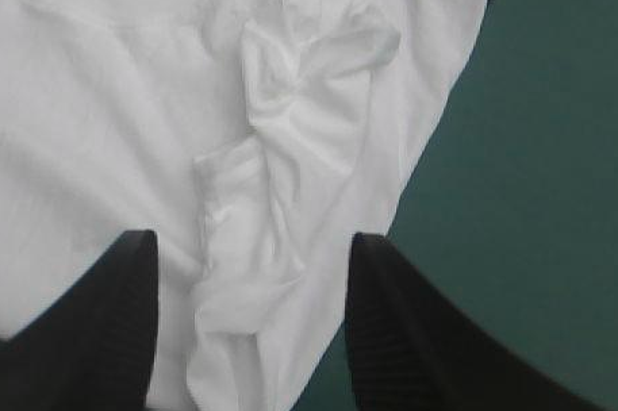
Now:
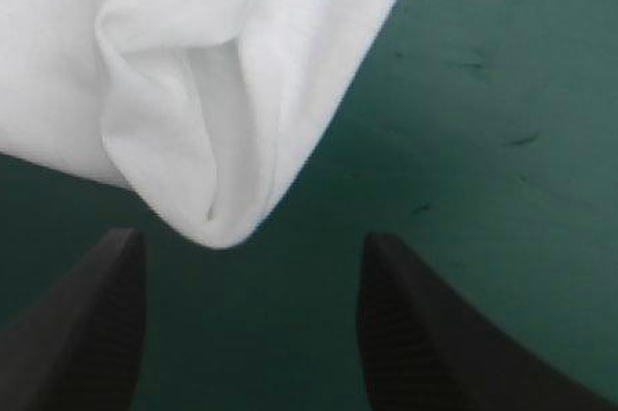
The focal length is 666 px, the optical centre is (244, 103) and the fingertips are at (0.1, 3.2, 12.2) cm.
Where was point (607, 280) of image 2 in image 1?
out of view
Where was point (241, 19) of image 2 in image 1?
[262, 322]
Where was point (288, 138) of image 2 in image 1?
[281, 394]
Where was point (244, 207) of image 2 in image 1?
out of view
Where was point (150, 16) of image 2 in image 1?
[220, 315]
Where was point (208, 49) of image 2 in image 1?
[242, 338]
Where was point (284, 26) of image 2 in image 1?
[282, 330]
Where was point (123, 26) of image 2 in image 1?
[207, 318]
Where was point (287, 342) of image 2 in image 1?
out of view
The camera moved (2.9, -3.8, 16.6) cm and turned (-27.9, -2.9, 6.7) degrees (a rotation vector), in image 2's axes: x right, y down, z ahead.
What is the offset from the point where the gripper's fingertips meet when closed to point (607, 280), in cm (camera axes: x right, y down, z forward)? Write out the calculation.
In image 1: out of view, so can't triangulate
Estimated depth ≈ 17.3 cm
Right of the camera ≈ 9.3 cm
Down from the camera ≈ 4.5 cm
From the fingertips = (right, down, depth) − fingertips = (9.3, 4.5, 17.3) − (0.1, 3.2, 12.2) = (9.2, 1.3, 5.1) cm
Is that point where the fingertips would close? no
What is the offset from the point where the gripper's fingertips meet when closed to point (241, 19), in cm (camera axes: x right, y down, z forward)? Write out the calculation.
In image 1: (262, 322)
Lens distortion: small
Without the rotation = (262, 322) rotated by (27.9, 2.9, -6.7) degrees = (301, -15)
Shift in x = 301 − 241 = 60 px
Pixels from centre = 301 − 244 = 57 px
Depth = (focal length × move right − pixels from centre × move ahead) / shift = (666 × 2.9 − 57 × 16.6) / 60 = (1931.4 − 946.2) / 60 = 985.2 / 60 = 16.4 cm
Right of the camera = (x − centre x) × depth / focal length = (241 − 244) × 16.4 / 666 = -0.1 cm
Down from the camera = (y − centre y) × depth / focal length = (19 − 103) × 16.4 / 666 = -2.1 cm
From the fingertips = (right, down, depth) − fingertips = (-0.1, -2.1, 16.4) − (0.1, 3.2, 12.2) = (-0.2, -5.3, 4.2) cm
Is that point where the fingertips would close? no
